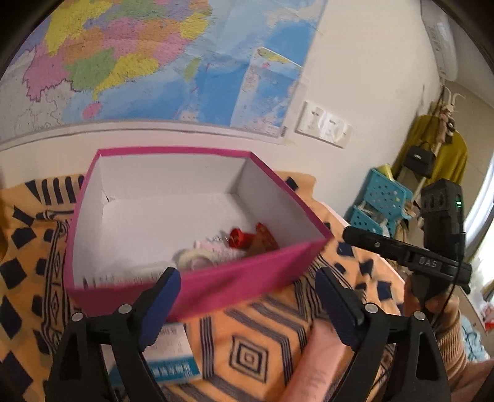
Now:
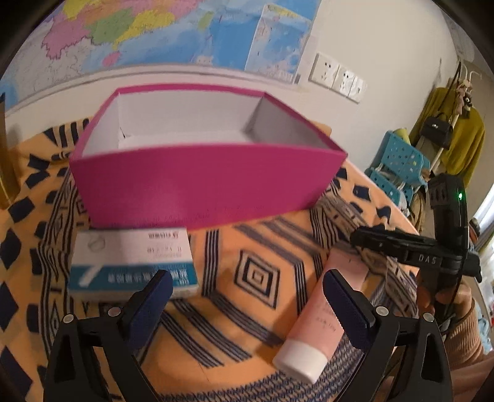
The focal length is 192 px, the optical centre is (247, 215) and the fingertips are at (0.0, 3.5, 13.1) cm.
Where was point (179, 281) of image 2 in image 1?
[184, 373]
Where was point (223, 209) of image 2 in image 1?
[213, 294]
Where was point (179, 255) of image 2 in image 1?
[180, 351]
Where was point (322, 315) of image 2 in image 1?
[305, 389]
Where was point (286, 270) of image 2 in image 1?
[273, 348]
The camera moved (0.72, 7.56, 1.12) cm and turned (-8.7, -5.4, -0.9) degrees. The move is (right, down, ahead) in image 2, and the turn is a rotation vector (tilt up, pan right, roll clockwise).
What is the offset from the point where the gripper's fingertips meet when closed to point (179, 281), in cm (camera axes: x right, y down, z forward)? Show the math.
In image 1: (184, 373)
Lens distortion: too large to triangulate
Depth ≈ 14.7 cm
Right of the camera ≈ -5.7 cm
Down from the camera ≈ 5.5 cm
Offset = (right, down, depth) − fingertips = (-5.7, 5.5, 14.7) − (0.0, 3.5, 13.1) = (-5.7, 2.0, 1.6) cm
Between the fingers? no
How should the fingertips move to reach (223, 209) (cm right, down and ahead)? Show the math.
In image 1: (213, 294)
Lens distortion: too large to triangulate
Depth ≈ 20.9 cm
Right of the camera = (x − centre x) × depth / focal length = (223 − 247) × 20.9 / 192 = -2.6 cm
Down from the camera = (y − centre y) × depth / focal length = (209 − 215) × 20.9 / 192 = -0.7 cm
Offset = (right, down, depth) − fingertips = (-2.6, -0.7, 20.9) − (0.0, 3.5, 13.1) = (-2.6, -4.2, 7.8) cm
Between the fingers? no
